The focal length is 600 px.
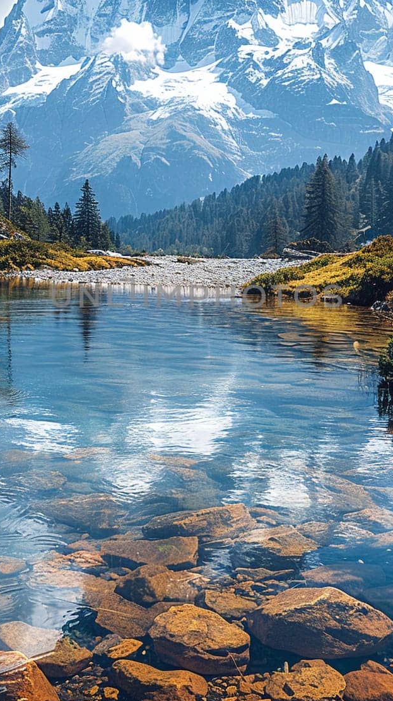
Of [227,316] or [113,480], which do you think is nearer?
[113,480]

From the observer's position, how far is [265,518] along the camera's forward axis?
25.1 feet

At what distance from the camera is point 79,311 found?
104ft

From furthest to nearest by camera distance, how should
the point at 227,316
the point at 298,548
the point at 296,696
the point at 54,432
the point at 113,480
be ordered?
the point at 227,316 > the point at 54,432 > the point at 113,480 > the point at 298,548 > the point at 296,696

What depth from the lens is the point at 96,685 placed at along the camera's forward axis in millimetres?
4810

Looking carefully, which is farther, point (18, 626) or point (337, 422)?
point (337, 422)

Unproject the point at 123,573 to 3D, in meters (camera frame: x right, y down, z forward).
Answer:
(-0.73, 2.24, 6.31)

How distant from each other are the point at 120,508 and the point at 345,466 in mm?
3548

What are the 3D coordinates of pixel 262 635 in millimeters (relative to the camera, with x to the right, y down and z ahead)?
(567, 2423, 5403)

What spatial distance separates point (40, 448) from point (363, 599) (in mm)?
5908

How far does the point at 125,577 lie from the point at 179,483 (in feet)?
8.85

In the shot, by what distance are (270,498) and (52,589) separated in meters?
3.27

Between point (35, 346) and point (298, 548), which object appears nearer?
point (298, 548)

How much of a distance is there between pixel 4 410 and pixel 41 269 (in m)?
56.8

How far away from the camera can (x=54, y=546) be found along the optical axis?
22.3ft

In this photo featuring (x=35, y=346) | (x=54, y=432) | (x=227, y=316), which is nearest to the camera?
(x=54, y=432)

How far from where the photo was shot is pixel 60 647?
518 centimetres

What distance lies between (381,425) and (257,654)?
7141 mm

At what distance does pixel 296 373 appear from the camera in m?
16.7

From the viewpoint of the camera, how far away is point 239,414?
40.8ft

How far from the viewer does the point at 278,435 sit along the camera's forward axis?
1103 cm

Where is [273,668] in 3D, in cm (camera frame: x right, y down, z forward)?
(61, 252, 506)

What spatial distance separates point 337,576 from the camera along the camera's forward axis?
6.28m
